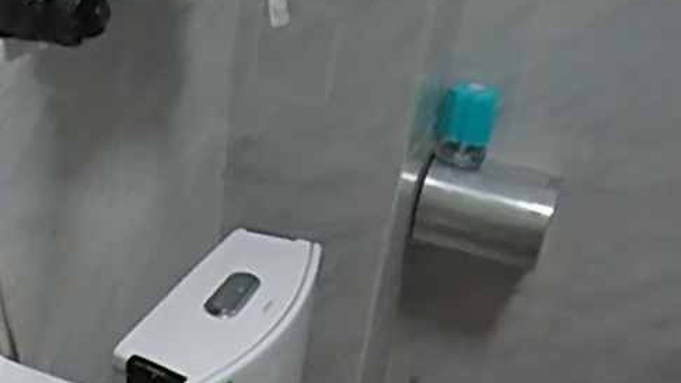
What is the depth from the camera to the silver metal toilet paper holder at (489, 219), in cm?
149.6
